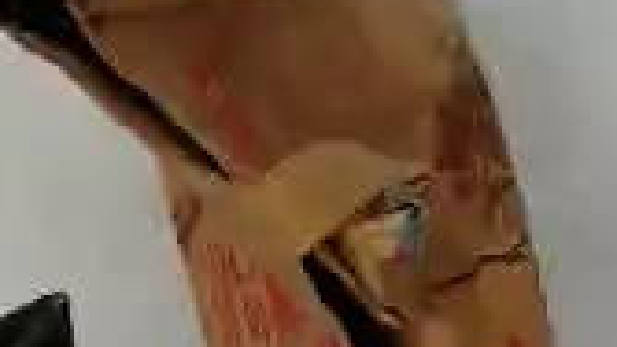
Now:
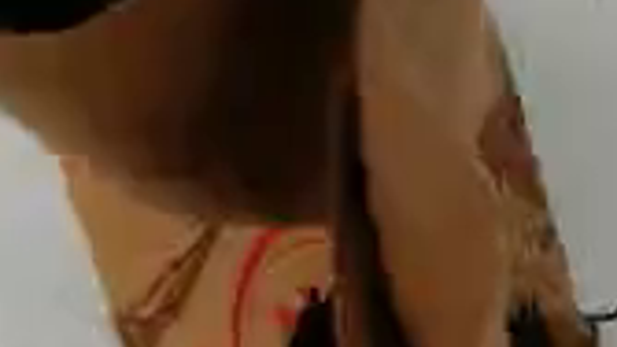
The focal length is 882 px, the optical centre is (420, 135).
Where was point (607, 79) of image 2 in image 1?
[582, 30]
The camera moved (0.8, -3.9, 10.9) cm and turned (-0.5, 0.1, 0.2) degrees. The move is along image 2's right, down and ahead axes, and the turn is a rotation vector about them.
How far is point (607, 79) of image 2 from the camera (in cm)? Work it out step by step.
Match in image 1: (582, 30)
Lens distortion: small
Without the rotation = (582, 30) rotated by (0.5, -0.1, -0.2) degrees = (580, 22)
Parallax in y = 22 - 79 = -57 px
Pixels from centre = 22 - 135 = -113 px
Depth = (focal length * move down - pixels from centre * move ahead) / parallax = (882 * (-3.9) - (-113) * 10.9) / (-57) = (-3439.8 - (-1231.7)) / (-57) = -2208.1 / (-57) = 38.7 cm
